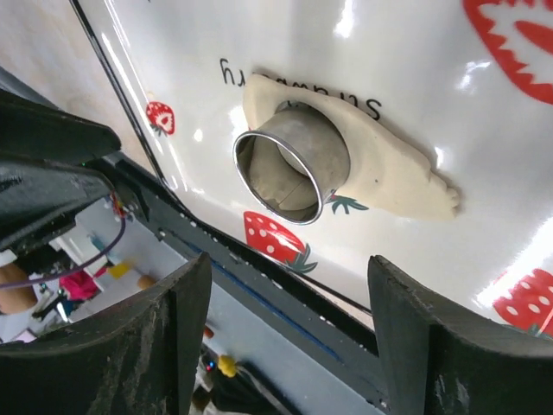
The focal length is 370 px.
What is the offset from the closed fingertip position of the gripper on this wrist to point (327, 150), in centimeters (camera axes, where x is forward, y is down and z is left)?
(4.0, -5.0, -2.1)

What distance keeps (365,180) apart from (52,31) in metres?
0.339

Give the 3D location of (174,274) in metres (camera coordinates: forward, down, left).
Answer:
(0.118, 0.021, 0.031)

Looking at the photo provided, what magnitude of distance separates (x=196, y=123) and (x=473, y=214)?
0.207 meters

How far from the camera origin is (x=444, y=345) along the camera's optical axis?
0.233ft

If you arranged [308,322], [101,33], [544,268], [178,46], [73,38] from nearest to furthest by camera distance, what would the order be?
[544,268] → [178,46] → [101,33] → [73,38] → [308,322]

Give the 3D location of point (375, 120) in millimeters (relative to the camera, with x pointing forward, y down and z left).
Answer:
(175, -41, -47)

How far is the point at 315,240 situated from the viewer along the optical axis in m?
0.286

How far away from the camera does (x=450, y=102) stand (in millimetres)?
146

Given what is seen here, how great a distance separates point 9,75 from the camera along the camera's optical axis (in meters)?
0.561

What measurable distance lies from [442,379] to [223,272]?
42.2 cm

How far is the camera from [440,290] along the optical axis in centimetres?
22.3

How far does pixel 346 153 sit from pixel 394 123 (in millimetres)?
34

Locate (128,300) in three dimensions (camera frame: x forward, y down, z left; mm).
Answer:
(99, 24, 38)

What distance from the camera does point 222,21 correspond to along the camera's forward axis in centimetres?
20.4

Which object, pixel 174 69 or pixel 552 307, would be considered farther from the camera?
pixel 174 69

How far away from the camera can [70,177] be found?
0.170 metres

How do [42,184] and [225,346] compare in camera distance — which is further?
[225,346]

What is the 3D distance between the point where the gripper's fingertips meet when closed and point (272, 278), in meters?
0.259

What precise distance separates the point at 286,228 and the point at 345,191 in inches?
3.63

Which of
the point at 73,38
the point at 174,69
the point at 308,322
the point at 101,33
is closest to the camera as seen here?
the point at 174,69

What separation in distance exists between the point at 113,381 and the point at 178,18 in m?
0.216

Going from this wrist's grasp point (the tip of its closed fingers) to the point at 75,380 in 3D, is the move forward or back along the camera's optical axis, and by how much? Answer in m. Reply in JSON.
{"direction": "back", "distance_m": 0.092}

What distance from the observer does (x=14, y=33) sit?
42.9cm

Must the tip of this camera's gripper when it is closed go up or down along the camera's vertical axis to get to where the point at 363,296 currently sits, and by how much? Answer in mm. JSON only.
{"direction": "down", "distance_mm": 47}

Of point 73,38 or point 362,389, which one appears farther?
point 362,389

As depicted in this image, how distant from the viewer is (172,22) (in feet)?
0.764
